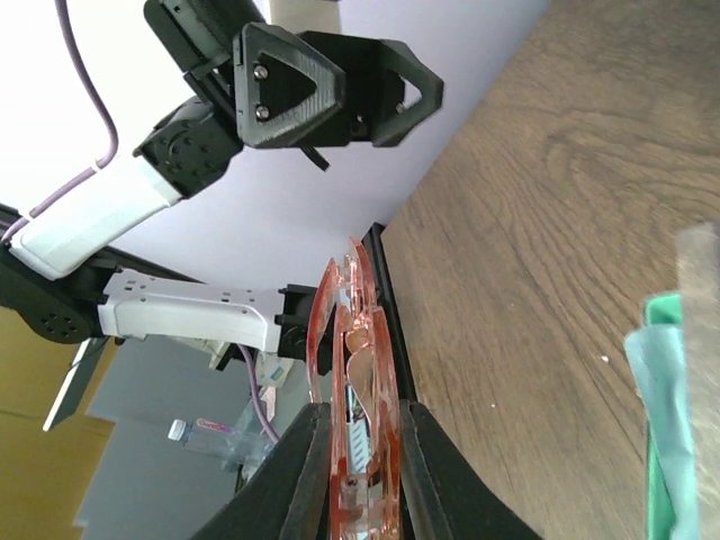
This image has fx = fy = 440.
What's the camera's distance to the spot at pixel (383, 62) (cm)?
27.3
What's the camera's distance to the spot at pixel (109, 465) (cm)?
291.6
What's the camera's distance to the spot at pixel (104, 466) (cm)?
290.2
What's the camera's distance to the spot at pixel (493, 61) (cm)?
66.6
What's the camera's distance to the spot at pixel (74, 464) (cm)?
282.7
